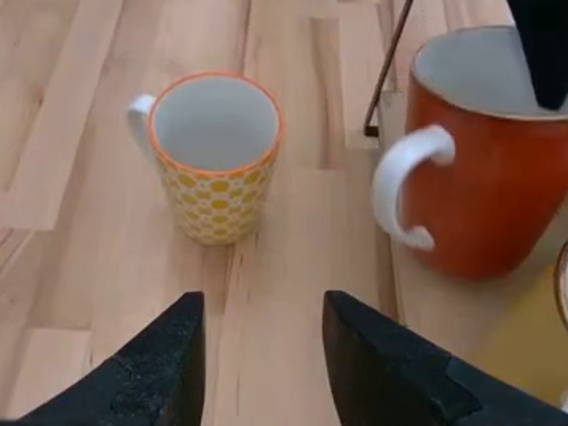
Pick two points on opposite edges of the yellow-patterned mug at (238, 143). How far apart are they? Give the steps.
Actual size ~ 8.4 cm
Edges: (162, 181), (281, 122)
Apparent size = sqrt((281 - 162)**2 + (181 - 122)**2) = 133 px
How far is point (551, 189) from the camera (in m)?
0.255
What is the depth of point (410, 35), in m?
0.531
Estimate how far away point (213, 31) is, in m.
0.534
